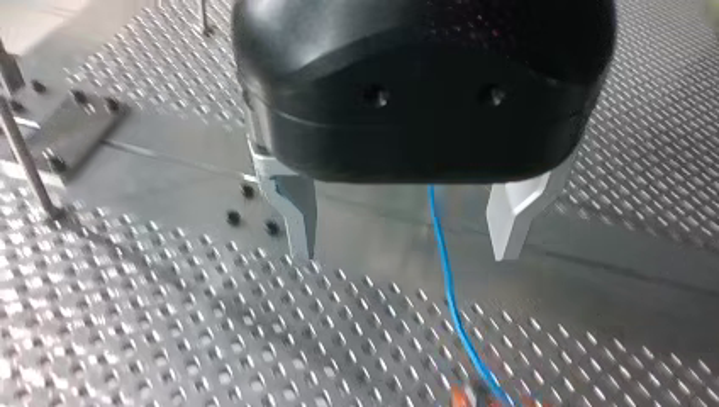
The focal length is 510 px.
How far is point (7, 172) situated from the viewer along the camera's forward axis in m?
0.39

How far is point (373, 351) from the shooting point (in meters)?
0.33

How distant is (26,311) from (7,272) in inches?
1.41

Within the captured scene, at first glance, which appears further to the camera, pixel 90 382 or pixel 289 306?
pixel 289 306

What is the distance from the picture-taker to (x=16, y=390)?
0.938 feet

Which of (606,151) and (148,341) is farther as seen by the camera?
(606,151)

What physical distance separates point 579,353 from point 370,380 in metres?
0.15

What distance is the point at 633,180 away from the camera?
0.49 m

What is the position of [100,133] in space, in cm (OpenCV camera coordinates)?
(-21.7, -6.7, 42.8)

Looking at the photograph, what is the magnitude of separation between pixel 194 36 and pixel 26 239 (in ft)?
0.96

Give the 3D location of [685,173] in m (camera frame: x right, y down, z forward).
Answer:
(0.317, -0.040, 0.509)

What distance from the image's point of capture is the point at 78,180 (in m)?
0.40

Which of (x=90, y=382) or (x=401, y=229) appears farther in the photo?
(x=401, y=229)

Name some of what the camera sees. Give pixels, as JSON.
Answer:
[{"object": "blue cable", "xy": [448, 284]}]

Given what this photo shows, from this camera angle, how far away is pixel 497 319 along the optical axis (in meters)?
0.36

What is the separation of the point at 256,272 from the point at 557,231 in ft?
0.81

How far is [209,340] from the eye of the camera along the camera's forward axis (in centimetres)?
32.3

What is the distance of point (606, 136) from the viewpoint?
534 mm
